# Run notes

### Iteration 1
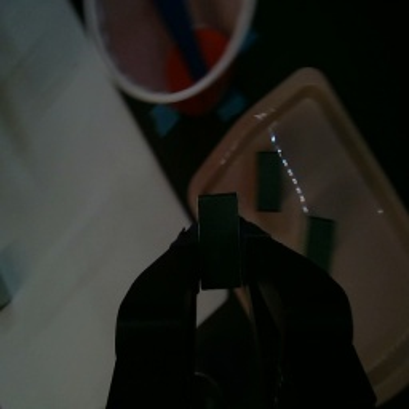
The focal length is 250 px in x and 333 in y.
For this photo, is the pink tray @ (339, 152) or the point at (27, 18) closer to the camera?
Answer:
The pink tray @ (339, 152)
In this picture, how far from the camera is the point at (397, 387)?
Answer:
21.1 centimeters
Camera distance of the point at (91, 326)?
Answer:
26.1 centimeters
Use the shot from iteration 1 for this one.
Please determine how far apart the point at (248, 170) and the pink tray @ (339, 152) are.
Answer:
8.1 centimeters
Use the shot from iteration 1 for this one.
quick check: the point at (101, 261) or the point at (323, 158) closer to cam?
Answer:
The point at (323, 158)

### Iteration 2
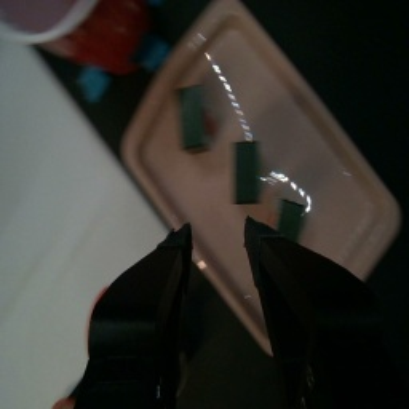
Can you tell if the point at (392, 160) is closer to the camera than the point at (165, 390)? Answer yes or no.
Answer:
No
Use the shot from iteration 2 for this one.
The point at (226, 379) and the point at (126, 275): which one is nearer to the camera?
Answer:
The point at (126, 275)
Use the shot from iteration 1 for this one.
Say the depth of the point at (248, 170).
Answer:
23.4 centimeters
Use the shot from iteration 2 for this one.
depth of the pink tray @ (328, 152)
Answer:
21.6 centimeters
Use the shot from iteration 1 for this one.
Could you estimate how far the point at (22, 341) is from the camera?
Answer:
27.3 centimeters
